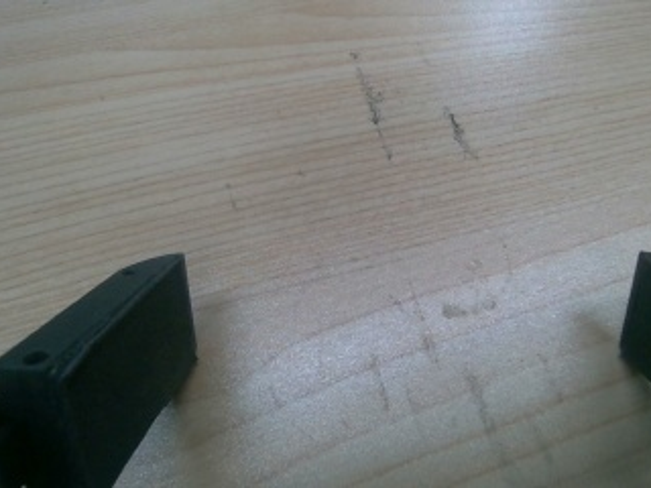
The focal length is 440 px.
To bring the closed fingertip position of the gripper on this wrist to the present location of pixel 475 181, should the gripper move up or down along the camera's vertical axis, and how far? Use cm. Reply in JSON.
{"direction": "up", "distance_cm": 2.4}

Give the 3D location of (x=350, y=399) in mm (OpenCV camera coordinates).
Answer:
(5, 32, 92)

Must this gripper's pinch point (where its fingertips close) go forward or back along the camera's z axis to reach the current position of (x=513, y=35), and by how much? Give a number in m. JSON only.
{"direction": "forward", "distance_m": 0.023}

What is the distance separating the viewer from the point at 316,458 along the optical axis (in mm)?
88

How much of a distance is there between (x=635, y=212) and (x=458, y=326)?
0.056m

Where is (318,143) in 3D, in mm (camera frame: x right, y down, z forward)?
(-2, -28, 122)

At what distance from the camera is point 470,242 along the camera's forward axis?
10.5 cm

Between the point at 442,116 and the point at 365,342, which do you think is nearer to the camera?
the point at 365,342

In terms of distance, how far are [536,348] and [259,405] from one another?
0.060m

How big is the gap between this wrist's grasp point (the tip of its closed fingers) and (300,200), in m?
0.031

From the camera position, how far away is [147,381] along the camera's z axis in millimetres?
73

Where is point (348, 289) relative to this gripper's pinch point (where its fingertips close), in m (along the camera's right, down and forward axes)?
(-0.013, 0.003, -0.010)

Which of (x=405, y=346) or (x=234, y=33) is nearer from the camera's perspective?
(x=405, y=346)

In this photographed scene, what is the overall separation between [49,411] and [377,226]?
0.074 m

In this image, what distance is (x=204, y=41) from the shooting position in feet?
0.470

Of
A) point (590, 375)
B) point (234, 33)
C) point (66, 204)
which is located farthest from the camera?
point (234, 33)

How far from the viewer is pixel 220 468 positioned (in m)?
0.088

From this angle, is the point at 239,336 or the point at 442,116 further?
the point at 442,116

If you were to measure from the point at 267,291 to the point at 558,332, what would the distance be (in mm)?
66

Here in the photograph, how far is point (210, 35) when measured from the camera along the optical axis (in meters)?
0.144

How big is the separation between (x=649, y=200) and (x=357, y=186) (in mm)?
75

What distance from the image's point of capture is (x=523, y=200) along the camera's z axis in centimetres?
10.9

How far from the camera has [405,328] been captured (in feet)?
0.319

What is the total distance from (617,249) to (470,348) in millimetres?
45

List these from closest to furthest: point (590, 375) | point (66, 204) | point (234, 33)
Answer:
point (590, 375)
point (66, 204)
point (234, 33)

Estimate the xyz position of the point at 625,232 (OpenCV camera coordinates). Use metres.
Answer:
(0.074, -0.003, 0.102)

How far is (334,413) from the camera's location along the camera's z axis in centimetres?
9.1
